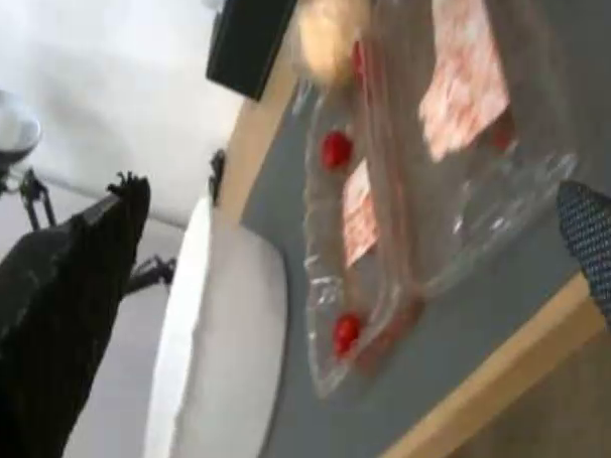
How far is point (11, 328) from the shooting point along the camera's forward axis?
0.077 m

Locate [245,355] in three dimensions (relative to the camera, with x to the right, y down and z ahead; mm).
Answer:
(-53, 85, 444)

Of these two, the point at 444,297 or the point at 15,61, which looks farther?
the point at 15,61

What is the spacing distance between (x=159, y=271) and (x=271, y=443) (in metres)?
0.621

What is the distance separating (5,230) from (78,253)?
3.852 ft

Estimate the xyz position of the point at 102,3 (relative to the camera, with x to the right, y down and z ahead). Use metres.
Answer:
(-0.357, -0.299, 0.851)

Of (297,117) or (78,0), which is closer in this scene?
(297,117)

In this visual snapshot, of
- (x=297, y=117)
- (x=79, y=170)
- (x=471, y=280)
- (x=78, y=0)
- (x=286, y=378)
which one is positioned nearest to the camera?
(x=471, y=280)

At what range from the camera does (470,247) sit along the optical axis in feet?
0.837

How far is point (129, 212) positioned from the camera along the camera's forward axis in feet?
0.377

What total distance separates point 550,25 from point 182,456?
0.381m

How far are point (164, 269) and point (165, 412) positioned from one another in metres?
0.464

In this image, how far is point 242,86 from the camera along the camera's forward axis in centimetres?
80.5

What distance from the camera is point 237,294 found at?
44.6cm

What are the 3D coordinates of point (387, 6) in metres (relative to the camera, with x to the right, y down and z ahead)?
(0.066, -0.135, 0.387)

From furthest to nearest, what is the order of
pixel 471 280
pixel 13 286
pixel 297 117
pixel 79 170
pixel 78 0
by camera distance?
pixel 79 170 → pixel 78 0 → pixel 297 117 → pixel 471 280 → pixel 13 286

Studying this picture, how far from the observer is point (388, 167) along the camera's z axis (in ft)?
1.063

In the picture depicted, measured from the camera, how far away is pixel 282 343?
46.8 cm

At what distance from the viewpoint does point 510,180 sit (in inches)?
9.33

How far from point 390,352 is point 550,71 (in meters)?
0.156

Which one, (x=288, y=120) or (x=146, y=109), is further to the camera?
(x=146, y=109)

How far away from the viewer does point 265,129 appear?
75.1cm

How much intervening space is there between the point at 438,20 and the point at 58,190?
1008mm
